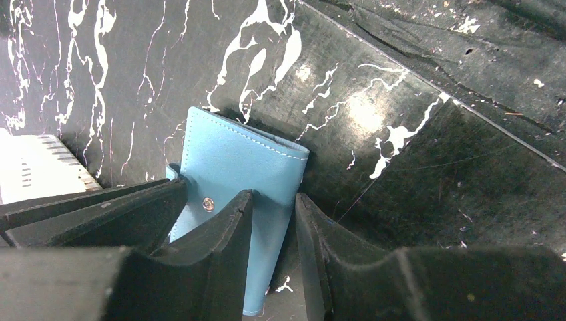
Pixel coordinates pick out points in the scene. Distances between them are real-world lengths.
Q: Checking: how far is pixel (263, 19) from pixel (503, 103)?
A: 11.0 centimetres
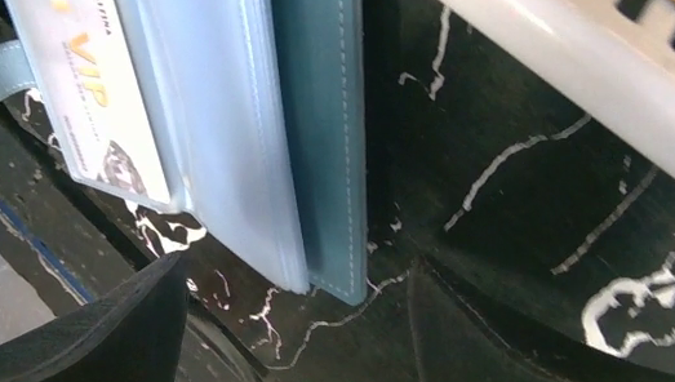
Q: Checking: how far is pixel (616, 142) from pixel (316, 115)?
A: 6.8 centimetres
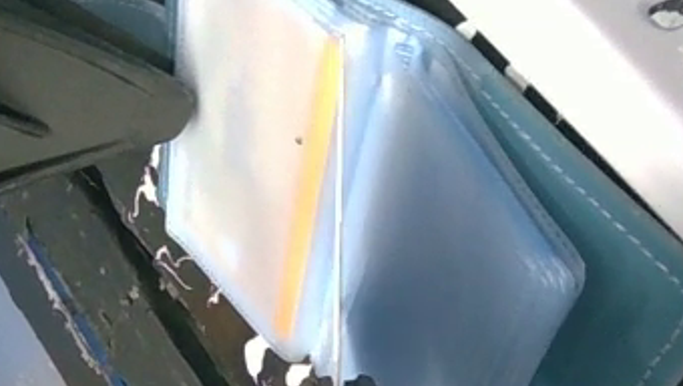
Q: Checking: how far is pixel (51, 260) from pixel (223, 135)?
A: 19.9 centimetres
